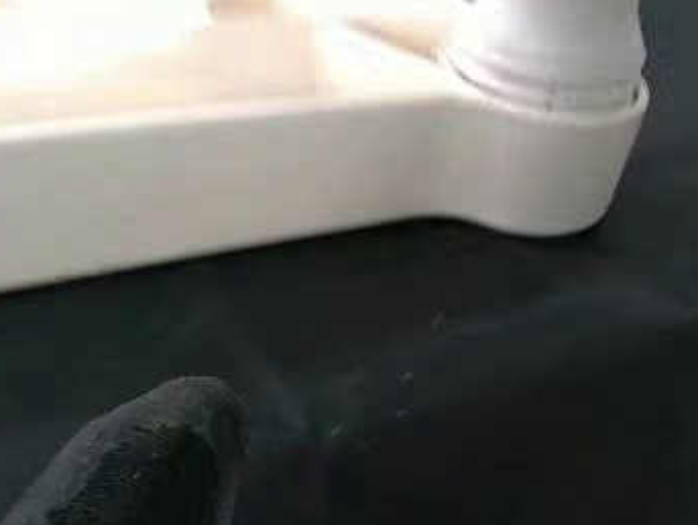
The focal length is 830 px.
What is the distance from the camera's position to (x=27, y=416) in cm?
18.2

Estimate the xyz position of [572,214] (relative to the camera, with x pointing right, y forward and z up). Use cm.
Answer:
(6.6, 24.1, 1.5)

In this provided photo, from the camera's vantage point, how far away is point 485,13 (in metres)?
0.229

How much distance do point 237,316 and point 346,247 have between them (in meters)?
0.042

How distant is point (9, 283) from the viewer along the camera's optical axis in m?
0.208

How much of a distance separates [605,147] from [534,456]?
3.48 inches

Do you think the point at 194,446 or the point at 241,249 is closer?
the point at 194,446

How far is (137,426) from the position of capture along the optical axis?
82 millimetres

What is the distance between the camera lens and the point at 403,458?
186 millimetres

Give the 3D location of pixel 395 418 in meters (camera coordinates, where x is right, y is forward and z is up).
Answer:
(0.011, 0.189, -0.035)

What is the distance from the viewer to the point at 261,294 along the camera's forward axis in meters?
0.221

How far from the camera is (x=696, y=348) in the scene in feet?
0.725

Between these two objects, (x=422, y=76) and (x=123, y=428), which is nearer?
(x=123, y=428)

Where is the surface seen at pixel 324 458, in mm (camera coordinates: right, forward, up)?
(-5, 180, -42)

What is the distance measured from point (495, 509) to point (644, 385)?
53 millimetres

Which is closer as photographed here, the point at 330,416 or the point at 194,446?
the point at 194,446

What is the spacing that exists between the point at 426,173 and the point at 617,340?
0.070 meters

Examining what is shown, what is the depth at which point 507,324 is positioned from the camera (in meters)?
0.217

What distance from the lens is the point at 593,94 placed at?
0.715ft

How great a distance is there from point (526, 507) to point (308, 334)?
7.0 cm
